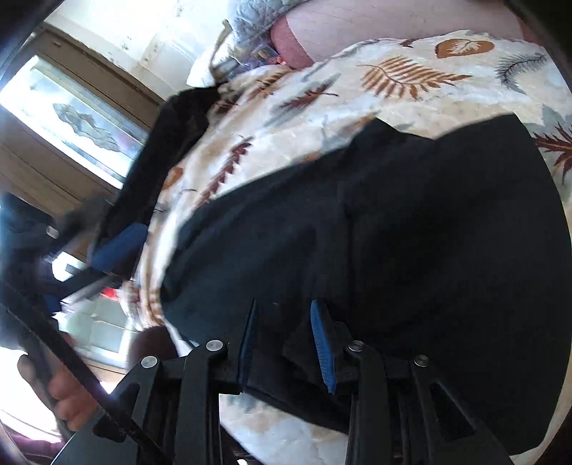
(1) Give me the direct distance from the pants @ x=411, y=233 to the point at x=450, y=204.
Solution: 3.2cm
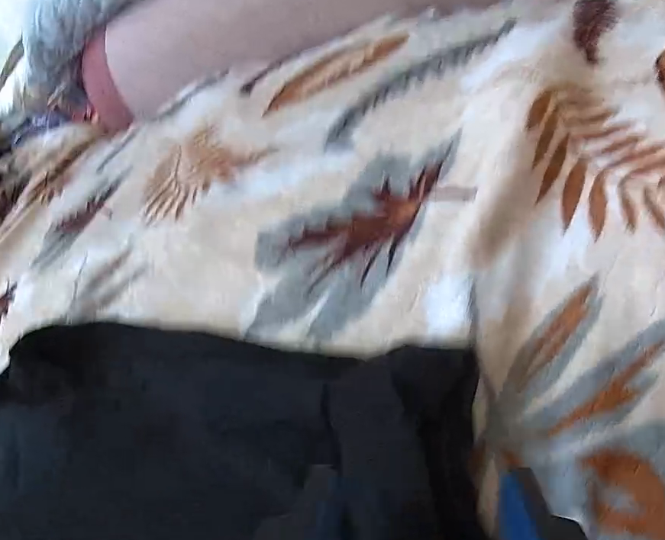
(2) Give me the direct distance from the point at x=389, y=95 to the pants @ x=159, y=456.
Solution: 31.5cm
